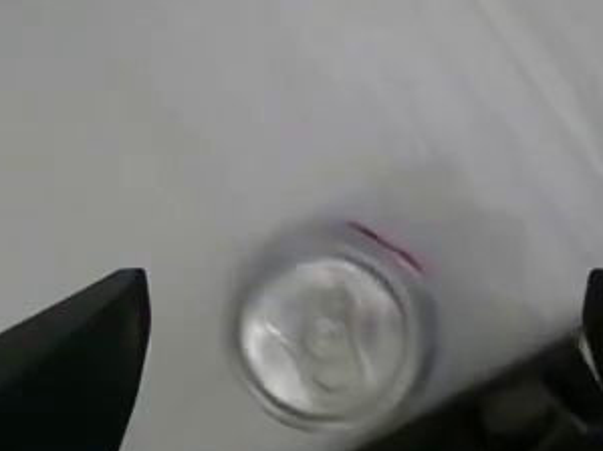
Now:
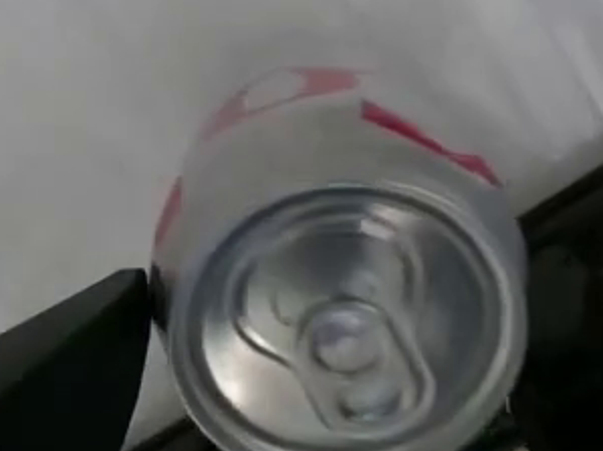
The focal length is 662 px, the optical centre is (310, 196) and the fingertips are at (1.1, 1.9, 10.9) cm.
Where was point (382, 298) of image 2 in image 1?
[354, 319]
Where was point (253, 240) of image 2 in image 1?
[284, 283]
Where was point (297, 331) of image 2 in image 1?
[300, 332]
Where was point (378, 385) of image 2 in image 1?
[339, 372]
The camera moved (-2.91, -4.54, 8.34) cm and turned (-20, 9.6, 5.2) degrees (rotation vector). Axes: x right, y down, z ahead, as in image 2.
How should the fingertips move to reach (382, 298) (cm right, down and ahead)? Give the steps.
Same point in image 1: (354, 319)
Lens distortion: small
Without the rotation = (354, 319) rotated by (20, -9.6, -5.2) degrees = (242, 86)
Disparity in y = 86 − 298 = -212 px
Pixels from centre = 86 − 196 = -110 px
Depth = (focal length × move down − pixels from centre × move ahead) / disparity = (662 × (-4.54) − (-110) × 8.34) / (-212) = (-3005.48 − (-917.4)) / (-212) = -2088.08 / (-212) = 9.8 cm
Right of the camera = (x − centre x) × depth / focal length = (382 − 310) × 9.8 / 662 = 1.1 cm
Down from the camera = (y − centre y) × depth / focal length = (298 − 196) × 9.8 / 662 = 1.5 cm
Offset = (right, down, depth) − fingertips = (1.1, 1.5, 9.8) − (1.1, 1.9, 10.9) = (0.0, -0.4, -1.1) cm
If I closed now, would that point be between the fingertips? yes
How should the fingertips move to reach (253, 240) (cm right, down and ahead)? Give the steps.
Same point in image 1: (284, 283)
Lens distortion: small
Without the rotation = (284, 283) rotated by (20, -9.6, -5.2) degrees = (166, 56)
Disparity in y = 56 − 240 = -184 px
Pixels from centre = 56 − 196 = -140 px
Depth = (focal length × move down − pixels from centre × move ahead) / disparity = (662 × (-4.54) − (-140) × 8.34) / (-184) = (-3005.48 − (-1167.6)) / (-184) = -1837.88 / (-184) = 10.0 cm
Right of the camera = (x − centre x) × depth / focal length = (253 − 310) × 10.0 / 662 = -0.9 cm
Down from the camera = (y − centre y) × depth / focal length = (240 − 196) × 10.0 / 662 = 0.7 cm
Offset = (right, down, depth) − fingertips = (-0.9, 0.7, 10.0) − (1.1, 1.9, 10.9) = (-2.0, -1.2, -0.9) cm
If I closed now, would that point be between the fingertips? maybe
